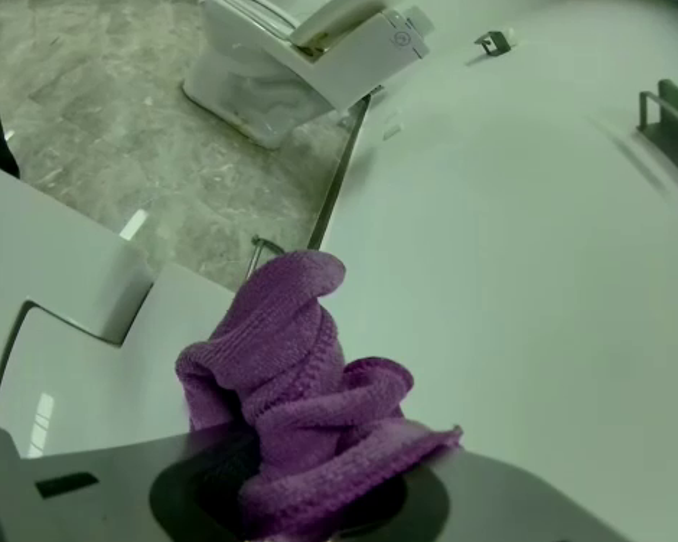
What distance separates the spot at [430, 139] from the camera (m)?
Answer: about 0.740 m
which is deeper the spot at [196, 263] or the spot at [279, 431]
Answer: the spot at [196, 263]
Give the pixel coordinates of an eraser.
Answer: I don't see any eraser in this image.
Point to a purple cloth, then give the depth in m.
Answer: [299, 388], 0.075 m
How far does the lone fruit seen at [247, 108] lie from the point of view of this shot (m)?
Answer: This image doesn't seem to have a lone fruit in it.
